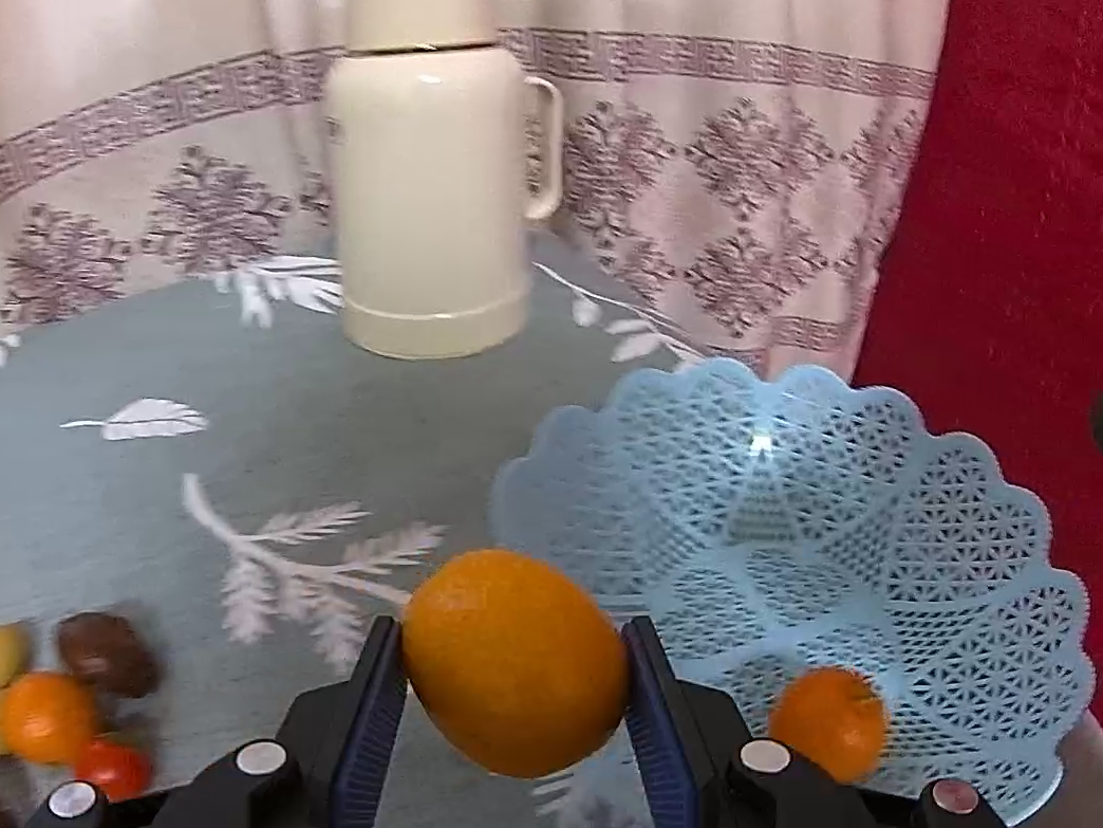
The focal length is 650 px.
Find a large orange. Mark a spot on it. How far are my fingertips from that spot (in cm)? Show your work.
Where the fingertips would meet: pixel (506, 642), depth: about 13.1 cm
Large orange: pixel (517, 665), depth: about 10.1 cm
Ahead = object depth - fingertip depth = 10.1 - 13.1 = -3.0 cm
Right of the fingertips: about 0.2 cm
Down from the fingertips: about -0.4 cm
Total distance = sqrt(ahead^2 + right^2 + down^2) = sqrt((-3.0)^2 + 0.2^2 + (-0.4)^2) = 3.0 cm
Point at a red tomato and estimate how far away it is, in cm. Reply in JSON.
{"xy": [112, 766], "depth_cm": 16.6}
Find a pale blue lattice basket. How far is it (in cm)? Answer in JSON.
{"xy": [787, 527], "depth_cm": 26.3}
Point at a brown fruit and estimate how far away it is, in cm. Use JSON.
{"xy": [100, 646], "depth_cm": 19.1}
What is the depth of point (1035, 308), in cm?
67.7
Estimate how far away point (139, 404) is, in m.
0.350
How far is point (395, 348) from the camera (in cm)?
38.8
